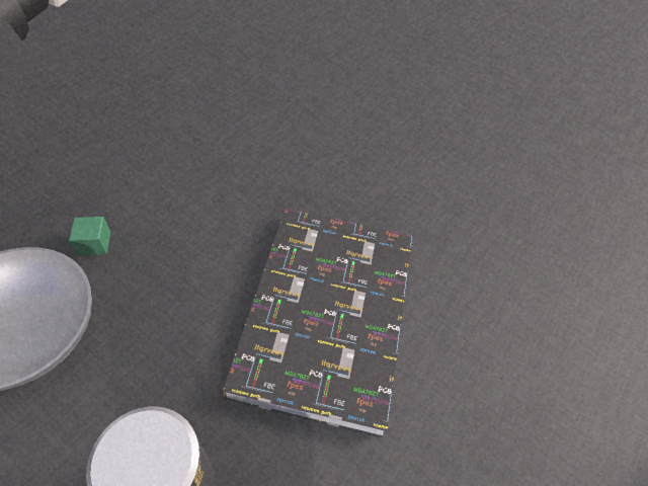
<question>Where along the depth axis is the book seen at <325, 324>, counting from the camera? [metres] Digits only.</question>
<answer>0.492</answer>
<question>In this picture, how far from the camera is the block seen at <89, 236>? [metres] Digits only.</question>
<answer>0.522</answer>
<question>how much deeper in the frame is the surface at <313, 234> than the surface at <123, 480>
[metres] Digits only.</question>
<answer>0.236</answer>
